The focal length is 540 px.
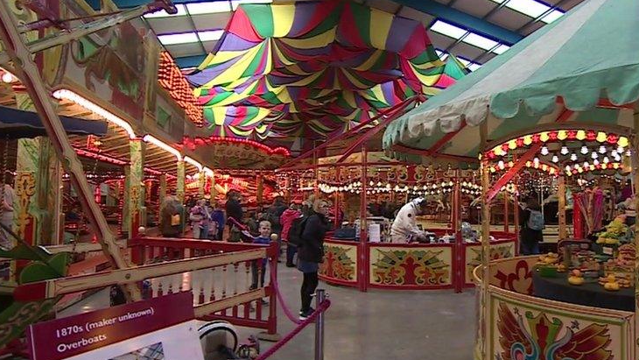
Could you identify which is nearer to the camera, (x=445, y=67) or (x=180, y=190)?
(x=445, y=67)

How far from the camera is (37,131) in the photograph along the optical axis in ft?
19.3

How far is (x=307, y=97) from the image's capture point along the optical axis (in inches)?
585

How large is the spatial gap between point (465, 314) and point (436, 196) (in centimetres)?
1020

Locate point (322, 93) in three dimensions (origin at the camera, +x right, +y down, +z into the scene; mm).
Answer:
(96, -2381, 14741)

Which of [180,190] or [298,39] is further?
[180,190]

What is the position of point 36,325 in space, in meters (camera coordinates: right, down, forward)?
(-0.88, 0.45, 1.77)

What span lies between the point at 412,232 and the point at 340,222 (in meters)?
5.22

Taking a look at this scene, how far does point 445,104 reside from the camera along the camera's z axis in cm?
404

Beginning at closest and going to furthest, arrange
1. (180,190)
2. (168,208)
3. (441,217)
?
(168,208), (180,190), (441,217)

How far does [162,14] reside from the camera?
45.2 feet

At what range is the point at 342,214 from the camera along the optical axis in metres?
17.0

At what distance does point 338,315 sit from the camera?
7004 mm

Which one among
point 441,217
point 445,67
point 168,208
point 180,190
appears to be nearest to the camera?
point 168,208

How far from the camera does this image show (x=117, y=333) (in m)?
2.00

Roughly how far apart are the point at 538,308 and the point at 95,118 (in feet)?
24.6

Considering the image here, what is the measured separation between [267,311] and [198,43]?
1172 cm

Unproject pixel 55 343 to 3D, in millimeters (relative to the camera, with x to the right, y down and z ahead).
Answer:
(-842, 523, 1813)

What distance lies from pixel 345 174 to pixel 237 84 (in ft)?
23.8

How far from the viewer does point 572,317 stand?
3.65m

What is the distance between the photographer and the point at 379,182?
50.8 feet

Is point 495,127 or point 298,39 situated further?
point 298,39

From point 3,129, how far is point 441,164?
4844 mm
